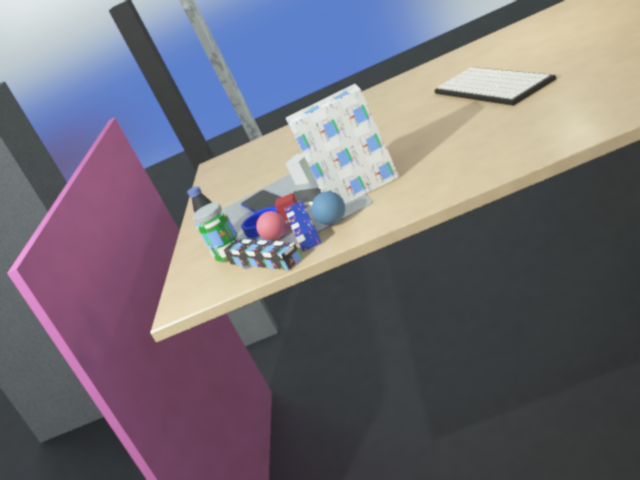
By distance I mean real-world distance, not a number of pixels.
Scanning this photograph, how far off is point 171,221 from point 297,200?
2.796 ft

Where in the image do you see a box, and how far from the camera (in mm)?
(343, 145), 1877 mm

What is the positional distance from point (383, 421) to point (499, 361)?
0.399m

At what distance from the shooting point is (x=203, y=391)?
7.986 feet

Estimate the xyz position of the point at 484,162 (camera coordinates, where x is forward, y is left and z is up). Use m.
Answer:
(1.800, -0.338, 0.159)

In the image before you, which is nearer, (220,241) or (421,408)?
(220,241)

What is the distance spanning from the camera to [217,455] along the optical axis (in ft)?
7.667

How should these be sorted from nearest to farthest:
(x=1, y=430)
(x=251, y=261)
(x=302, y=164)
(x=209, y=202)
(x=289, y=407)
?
(x=251, y=261), (x=209, y=202), (x=302, y=164), (x=289, y=407), (x=1, y=430)

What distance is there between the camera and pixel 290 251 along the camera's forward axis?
174.9 centimetres

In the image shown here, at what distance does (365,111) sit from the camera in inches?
73.14

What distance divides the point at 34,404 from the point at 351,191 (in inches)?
81.54

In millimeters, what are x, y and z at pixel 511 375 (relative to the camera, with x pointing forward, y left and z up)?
(2596, -567, -401)

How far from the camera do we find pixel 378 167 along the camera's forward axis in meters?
1.907

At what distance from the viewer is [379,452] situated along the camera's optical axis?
2.551m

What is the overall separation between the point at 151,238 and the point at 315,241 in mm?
887

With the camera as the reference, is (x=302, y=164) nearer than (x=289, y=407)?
Yes

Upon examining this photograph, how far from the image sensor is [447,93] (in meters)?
2.257

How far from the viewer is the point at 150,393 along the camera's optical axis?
6.829 ft
